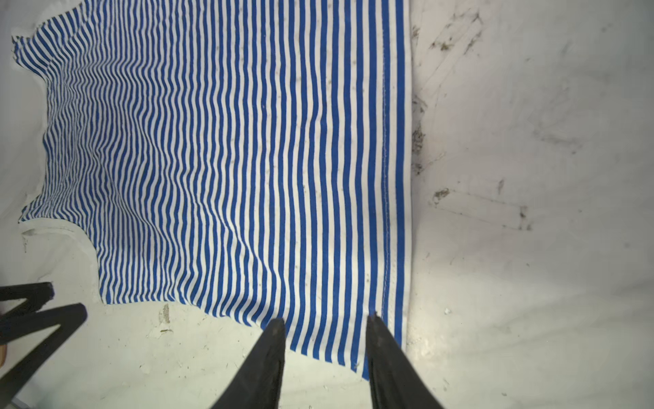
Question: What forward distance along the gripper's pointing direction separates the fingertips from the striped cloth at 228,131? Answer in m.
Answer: 0.151 m.

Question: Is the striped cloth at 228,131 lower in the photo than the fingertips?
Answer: No.

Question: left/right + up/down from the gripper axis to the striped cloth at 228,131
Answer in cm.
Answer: Left: 8.8 cm / up: 4.7 cm.

